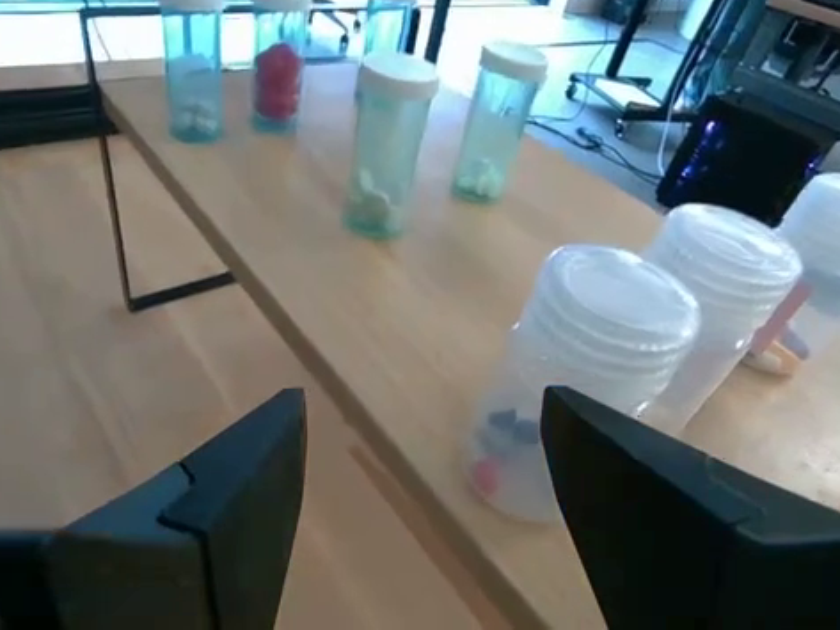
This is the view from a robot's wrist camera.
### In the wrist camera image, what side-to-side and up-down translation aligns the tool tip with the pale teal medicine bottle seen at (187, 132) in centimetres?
Go 9.5 cm left and 4.1 cm up.

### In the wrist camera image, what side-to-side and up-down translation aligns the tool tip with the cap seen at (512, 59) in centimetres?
Go 3.8 cm right and 6.8 cm up.

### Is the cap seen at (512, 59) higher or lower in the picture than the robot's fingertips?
In the picture, the cap seen at (512, 59) appears higher than the robot's fingertips.

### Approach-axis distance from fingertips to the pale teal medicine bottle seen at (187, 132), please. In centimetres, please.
The pale teal medicine bottle seen at (187, 132): 16.5 cm.

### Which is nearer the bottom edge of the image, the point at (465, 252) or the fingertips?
The fingertips are nearer the bottom of the image than the point at (465, 252).

